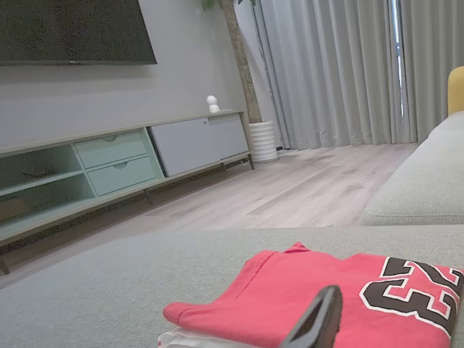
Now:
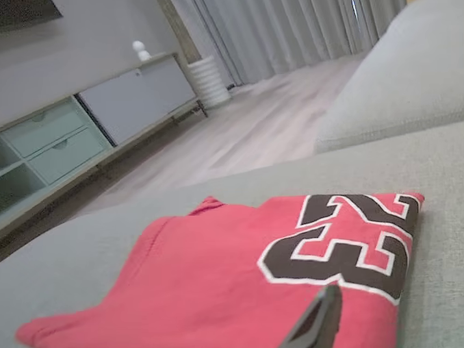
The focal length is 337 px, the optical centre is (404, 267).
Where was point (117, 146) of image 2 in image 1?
[168, 177]
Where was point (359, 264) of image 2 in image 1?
[429, 307]
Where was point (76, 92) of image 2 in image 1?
[148, 125]
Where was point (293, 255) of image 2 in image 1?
[385, 294]
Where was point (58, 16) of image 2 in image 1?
[153, 62]
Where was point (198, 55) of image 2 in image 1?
[259, 118]
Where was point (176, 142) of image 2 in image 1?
[220, 185]
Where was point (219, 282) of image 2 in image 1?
hidden
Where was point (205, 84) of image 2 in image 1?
[259, 142]
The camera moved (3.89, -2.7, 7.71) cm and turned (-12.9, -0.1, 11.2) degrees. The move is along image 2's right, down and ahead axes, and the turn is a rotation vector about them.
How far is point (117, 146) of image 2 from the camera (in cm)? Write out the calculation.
In image 1: (168, 177)
Lens distortion: too large to triangulate
Estimated depth ~ 192.9 cm
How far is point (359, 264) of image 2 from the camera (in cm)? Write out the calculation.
In image 1: (429, 307)
Lens distortion: small
With the camera's turn undone = (429, 307) rotated by (12.9, 0.1, -11.2) degrees = (429, 226)
Shift in x = 429 - 359 = 70 px
Pixels from centre = 429 - 404 = 25 px
Depth = (focal length * move right - pixels from centre * move ahead) / shift = (337 * 3.89 - 25 * 7.71) / 70 = (1310.93 - 192.75) / 70 = 1118.18 / 70 = 16.0 cm
